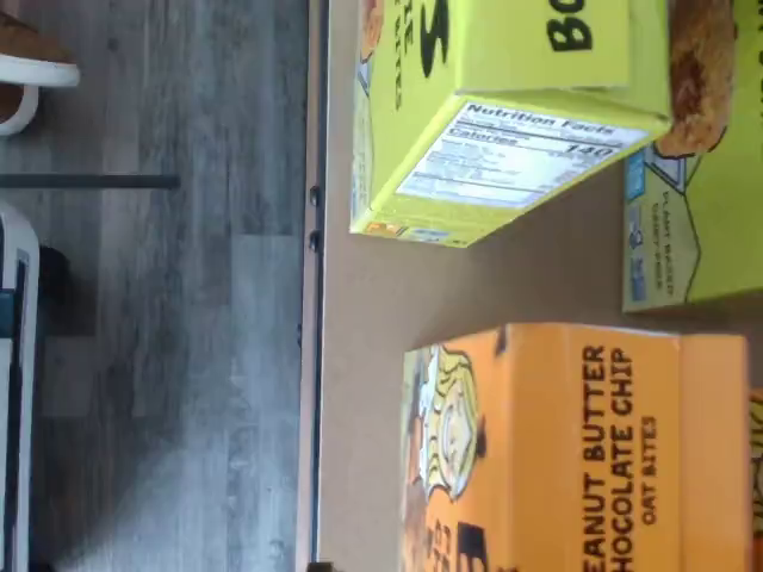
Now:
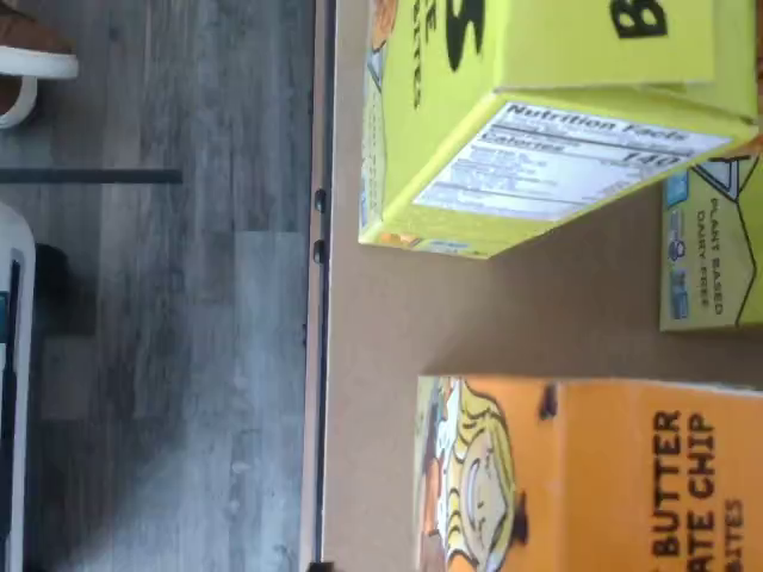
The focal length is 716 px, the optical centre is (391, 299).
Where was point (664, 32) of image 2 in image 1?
[590, 47]
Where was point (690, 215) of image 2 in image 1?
[646, 207]
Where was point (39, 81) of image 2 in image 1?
[41, 89]
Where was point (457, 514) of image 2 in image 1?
[435, 456]
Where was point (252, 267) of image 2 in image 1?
[248, 269]
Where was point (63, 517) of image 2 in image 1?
[65, 514]
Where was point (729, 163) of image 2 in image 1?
[678, 161]
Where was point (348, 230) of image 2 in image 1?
[340, 219]
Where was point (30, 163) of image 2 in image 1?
[31, 169]
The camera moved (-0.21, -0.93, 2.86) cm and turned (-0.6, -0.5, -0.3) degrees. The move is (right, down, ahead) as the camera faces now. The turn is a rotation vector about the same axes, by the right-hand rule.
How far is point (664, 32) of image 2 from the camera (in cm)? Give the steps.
Match in image 1: (590, 47)
Lens distortion: small
With the camera's turn undone = (590, 47) rotated by (0.6, 0.5, 0.3) degrees = (599, 39)
Parallax in x = 599 - 664 = -65 px
Pixels from centre = 599 - 391 = 208 px
Depth = (focal length · move right - pixels from centre · move ahead) / parallax = (716 · (-0.21) - 208 · 2.86) / (-65) = (-150.36 - 594.88) / (-65) = -745.24 / (-65) = 11.5 cm
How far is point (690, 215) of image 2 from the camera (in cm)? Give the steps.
Match in image 1: (646, 207)
Lens distortion: small
With the camera's turn undone = (646, 207) rotated by (0.6, 0.5, 0.3) degrees = (654, 200)
Parallax in x = 654 - 690 = -36 px
Pixels from centre = 654 - 391 = 263 px
Depth = (focal length · move right - pixels from centre · move ahead) / parallax = (716 · (-0.21) - 263 · 2.86) / (-36) = (-150.36 - 752.18) / (-36) = -902.54 / (-36) = 25.1 cm
